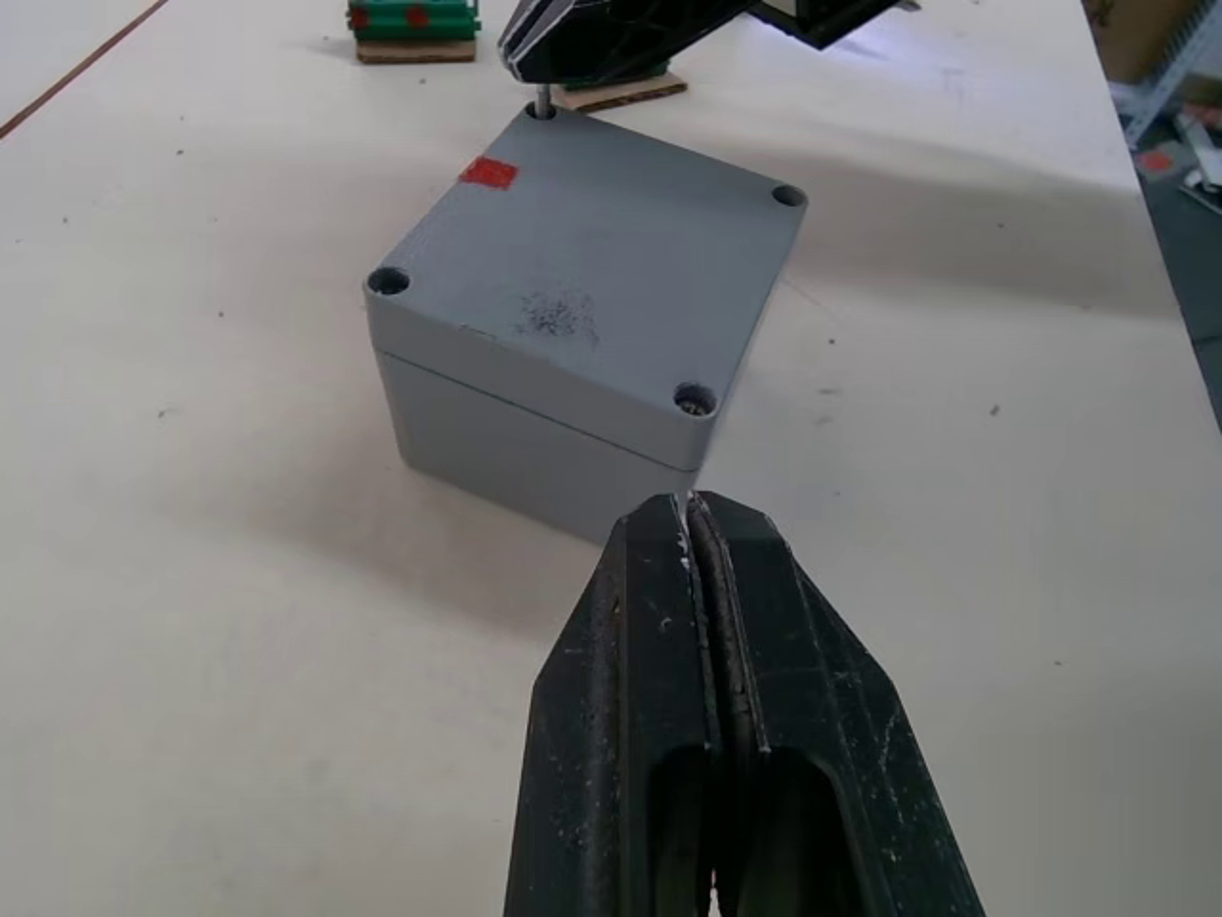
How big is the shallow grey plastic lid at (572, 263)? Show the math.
Physical span ≈ 7.0 cm
Edge pixels: (433, 208), (751, 334)
Span in the image = √((751 - 433)² + (334 - 208)²) = 342 px
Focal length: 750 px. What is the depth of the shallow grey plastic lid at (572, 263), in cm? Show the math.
Distance from the camera = focal length × physical span / span in the image = 750 × 7.0 / 342 = 15.4 cm
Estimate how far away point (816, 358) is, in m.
0.227
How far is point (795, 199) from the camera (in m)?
0.170
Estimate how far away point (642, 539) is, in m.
0.079
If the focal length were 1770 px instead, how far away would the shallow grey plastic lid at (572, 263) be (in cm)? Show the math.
Distance from the camera = focal length × physical span / span in the image = 1770 × 7.0 / 342 = 36.2 cm
